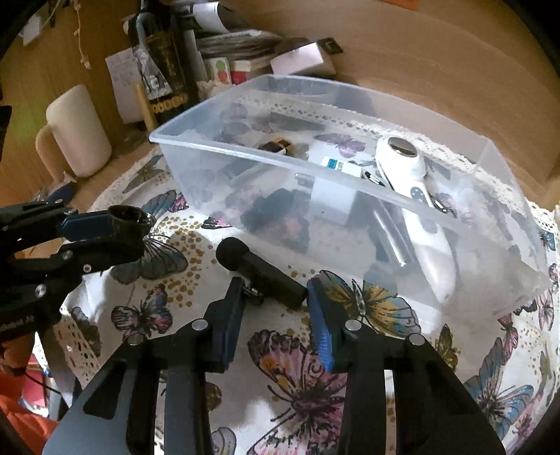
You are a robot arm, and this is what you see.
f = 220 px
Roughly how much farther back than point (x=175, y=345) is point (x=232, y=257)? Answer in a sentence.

Along the optical axis, point (x=232, y=257) is offset behind point (x=175, y=345) by 65mm.

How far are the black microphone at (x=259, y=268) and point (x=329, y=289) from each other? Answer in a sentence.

The real-world distance between the black microphone at (x=259, y=268) and point (x=329, y=289) is approximately 45mm.

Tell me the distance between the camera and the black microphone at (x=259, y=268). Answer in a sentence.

The range from the camera to the black microphone at (x=259, y=268) is 121mm.

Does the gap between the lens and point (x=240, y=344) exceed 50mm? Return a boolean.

true

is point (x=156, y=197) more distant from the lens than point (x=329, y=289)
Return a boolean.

true

